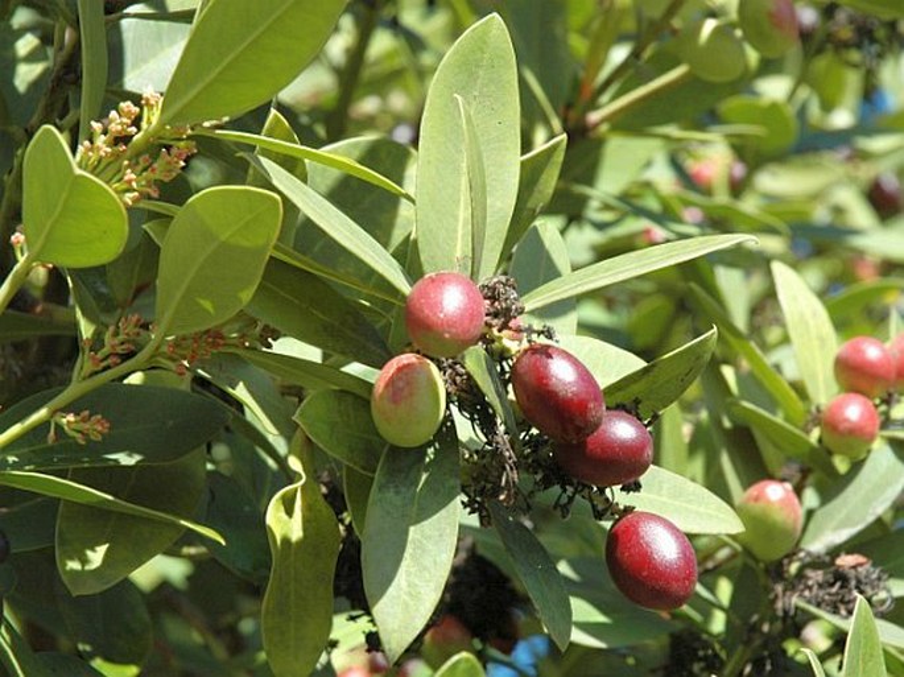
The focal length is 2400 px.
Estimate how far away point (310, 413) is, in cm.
39.5
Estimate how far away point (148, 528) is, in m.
0.418
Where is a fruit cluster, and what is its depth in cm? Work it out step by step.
Location: (548, 430)
Edges: (405, 304), (693, 583)
Size in the image = sqrt((693 - 405)^2 + (583 - 304)^2) = 401 px
Real size ≈ 6.6 cm
Depth = focal length * real size / size in the image = 2400 * 6.6 / 401 = 39.5 cm
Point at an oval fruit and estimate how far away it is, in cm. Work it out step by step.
Location: (557, 392)
Edges: (523, 350), (589, 434)
Size in the image = sqrt((589 - 523)^2 + (434 - 350)^2) = 107 px
Real size ≈ 1.7 cm
Depth = focal length * real size / size in the image = 2400 * 1.7 / 107 = 38.1 cm
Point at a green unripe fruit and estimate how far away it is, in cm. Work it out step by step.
Location: (408, 400)
Edges: (404, 446), (412, 353)
Size in the image = sqrt((412 - 404)^2 + (446 - 353)^2) = 93 px
Real size ≈ 1.5 cm
Depth = focal length * real size / size in the image = 2400 * 1.5 / 93 = 38.7 cm
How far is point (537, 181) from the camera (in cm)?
44.2
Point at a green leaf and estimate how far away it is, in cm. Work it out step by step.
Location: (450, 149)
Edges: (453, 268), (490, 15)
Size in the image = sqrt((490 - 453)^2 + (268 - 15)^2) = 256 px
Real size ≈ 4.4 cm
Depth = focal length * real size / size in the image = 2400 * 4.4 / 256 = 41.2 cm
